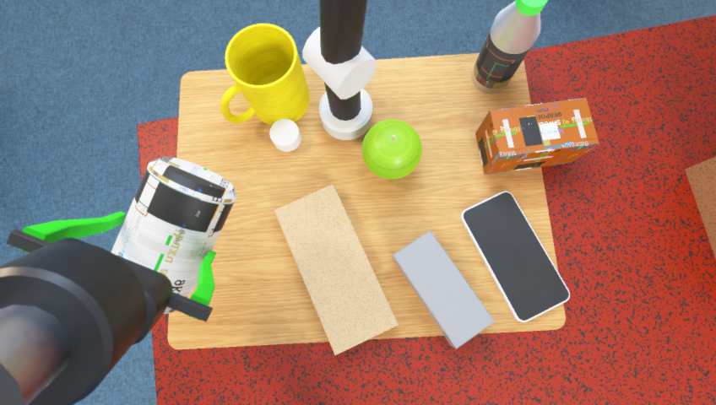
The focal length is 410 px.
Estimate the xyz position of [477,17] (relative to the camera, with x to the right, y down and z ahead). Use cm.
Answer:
(47.6, -73.9, 164.3)

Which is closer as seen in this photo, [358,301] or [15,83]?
[358,301]

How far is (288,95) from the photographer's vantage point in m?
0.514

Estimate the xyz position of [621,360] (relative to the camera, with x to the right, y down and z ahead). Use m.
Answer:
(0.320, 0.192, 0.500)

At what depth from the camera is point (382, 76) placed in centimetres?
59.6

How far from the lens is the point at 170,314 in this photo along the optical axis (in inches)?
20.78

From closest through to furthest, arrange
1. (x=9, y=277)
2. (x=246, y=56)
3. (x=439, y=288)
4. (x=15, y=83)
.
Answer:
1. (x=9, y=277)
2. (x=439, y=288)
3. (x=246, y=56)
4. (x=15, y=83)

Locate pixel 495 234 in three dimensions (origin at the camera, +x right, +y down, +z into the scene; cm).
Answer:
(17.7, 4.2, 53.0)

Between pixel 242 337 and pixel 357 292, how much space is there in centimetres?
15.7

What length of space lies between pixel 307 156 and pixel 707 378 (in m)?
0.565

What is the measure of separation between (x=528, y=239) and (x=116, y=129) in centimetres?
158.6

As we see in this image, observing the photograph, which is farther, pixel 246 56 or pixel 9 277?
pixel 246 56

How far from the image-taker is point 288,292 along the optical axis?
1.738ft

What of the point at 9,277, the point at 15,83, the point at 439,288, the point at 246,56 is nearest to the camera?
the point at 9,277

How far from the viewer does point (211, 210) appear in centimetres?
35.3

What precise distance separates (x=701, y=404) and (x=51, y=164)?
1.930 metres

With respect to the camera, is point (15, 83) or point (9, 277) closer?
point (9, 277)

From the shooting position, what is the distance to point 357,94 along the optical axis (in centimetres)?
49.5

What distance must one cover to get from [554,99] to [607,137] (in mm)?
88

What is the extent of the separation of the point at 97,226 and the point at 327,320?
270mm

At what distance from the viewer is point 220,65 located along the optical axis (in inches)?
64.09

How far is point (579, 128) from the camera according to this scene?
492mm

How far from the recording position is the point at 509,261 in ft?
1.713
